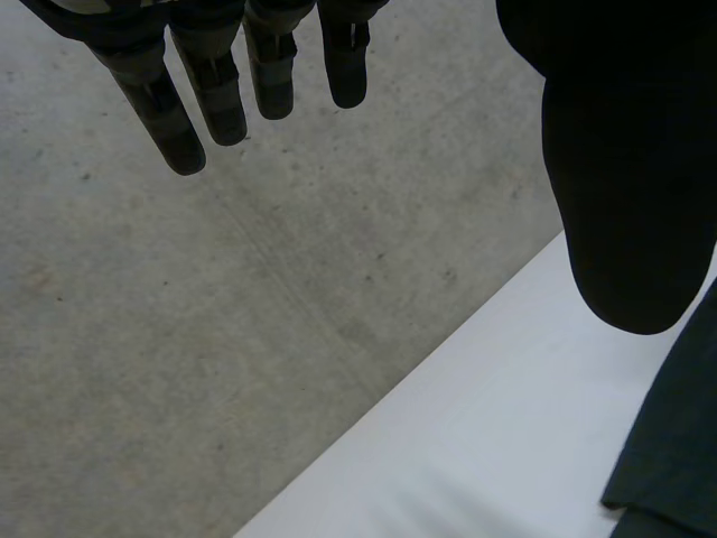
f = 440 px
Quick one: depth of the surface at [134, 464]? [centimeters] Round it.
Around 54 cm.

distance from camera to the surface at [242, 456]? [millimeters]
Around 584 mm.

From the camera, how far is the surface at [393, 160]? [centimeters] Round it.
Around 71 cm.

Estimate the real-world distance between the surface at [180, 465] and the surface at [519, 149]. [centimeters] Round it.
Around 73 cm.

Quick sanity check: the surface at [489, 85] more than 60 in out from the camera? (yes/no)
No.

